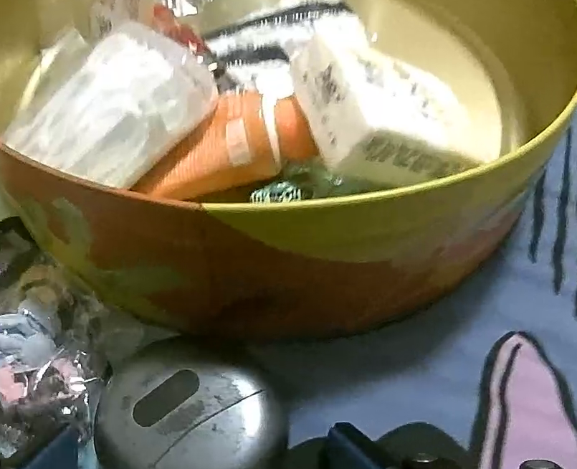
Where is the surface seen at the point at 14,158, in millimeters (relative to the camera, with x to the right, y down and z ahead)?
(-77, -24, 137)

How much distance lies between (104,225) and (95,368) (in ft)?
0.217

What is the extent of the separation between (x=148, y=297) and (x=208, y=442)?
0.181 feet

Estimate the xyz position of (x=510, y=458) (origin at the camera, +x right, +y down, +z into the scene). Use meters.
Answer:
(0.083, 0.077, 0.169)

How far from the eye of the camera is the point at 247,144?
0.210 metres

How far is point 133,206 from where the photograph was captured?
0.425 feet

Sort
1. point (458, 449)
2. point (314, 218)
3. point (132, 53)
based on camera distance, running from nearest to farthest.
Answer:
point (314, 218) < point (458, 449) < point (132, 53)

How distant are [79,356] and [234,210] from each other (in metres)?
0.096

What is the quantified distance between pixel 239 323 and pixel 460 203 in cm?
8.4

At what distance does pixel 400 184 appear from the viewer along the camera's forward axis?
0.640 ft

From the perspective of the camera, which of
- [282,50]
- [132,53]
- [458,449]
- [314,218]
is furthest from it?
[282,50]

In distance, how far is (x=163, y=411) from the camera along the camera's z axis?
6.06 inches

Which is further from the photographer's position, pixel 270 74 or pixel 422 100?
pixel 270 74

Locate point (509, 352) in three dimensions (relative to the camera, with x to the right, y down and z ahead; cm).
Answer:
(8.9, 4.4, 19.5)

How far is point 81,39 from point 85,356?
0.187m

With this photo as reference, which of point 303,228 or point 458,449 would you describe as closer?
point 303,228

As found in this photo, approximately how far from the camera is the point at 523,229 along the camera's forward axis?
22.9cm

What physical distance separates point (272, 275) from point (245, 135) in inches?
3.09

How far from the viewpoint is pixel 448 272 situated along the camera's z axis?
186 mm

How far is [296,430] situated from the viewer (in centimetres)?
17.6

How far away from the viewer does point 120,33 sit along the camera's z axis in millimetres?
220

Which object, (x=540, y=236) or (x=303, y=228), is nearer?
(x=303, y=228)

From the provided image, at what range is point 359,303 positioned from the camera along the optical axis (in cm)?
17.5
